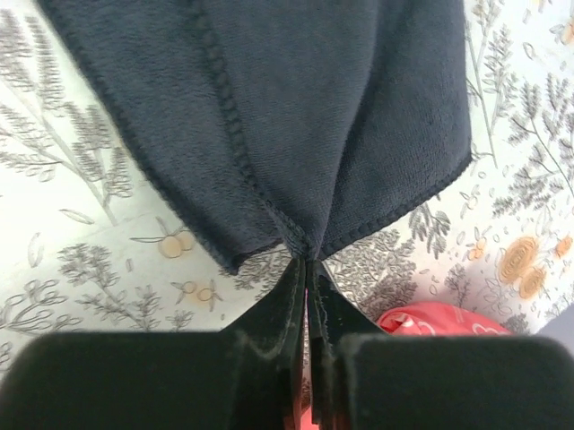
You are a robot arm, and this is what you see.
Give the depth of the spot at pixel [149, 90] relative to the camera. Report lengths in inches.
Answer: around 5.3 inches
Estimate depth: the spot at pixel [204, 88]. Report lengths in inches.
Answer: around 5.5 inches
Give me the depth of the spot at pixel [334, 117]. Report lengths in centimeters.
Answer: around 14.8 centimeters
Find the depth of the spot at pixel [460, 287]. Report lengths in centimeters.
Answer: around 26.1 centimeters
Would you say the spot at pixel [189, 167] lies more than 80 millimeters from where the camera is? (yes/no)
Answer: yes
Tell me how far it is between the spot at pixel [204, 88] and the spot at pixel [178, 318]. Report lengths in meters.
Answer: around 0.103 meters
